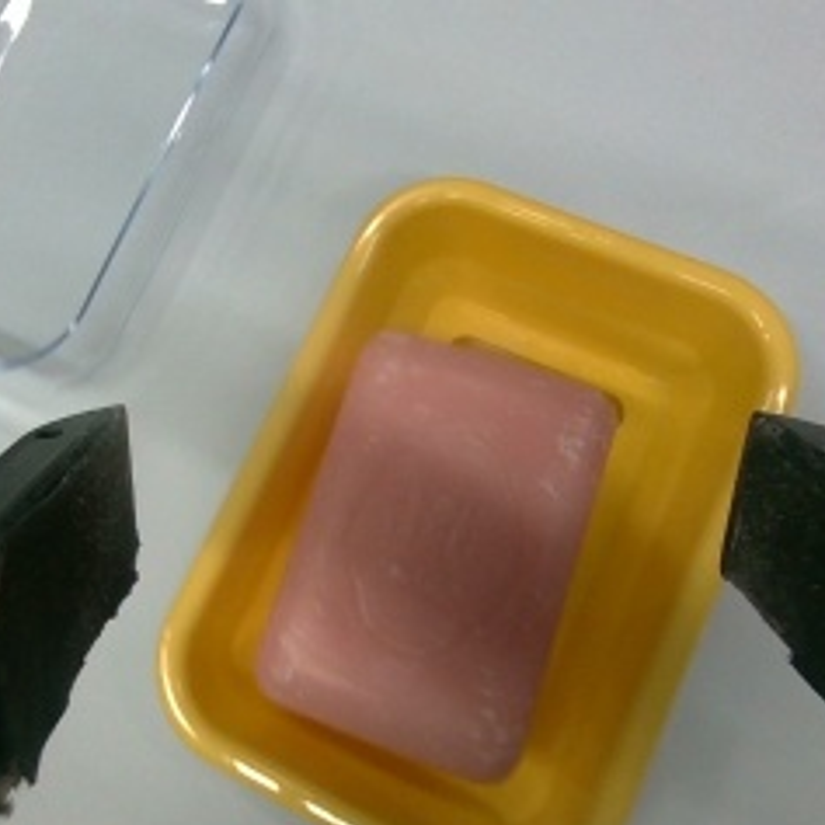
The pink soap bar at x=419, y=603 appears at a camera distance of 0.139 metres.
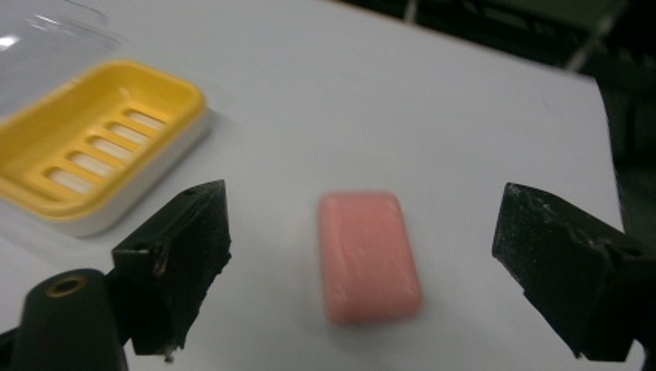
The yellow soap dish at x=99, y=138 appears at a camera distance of 0.244 metres.
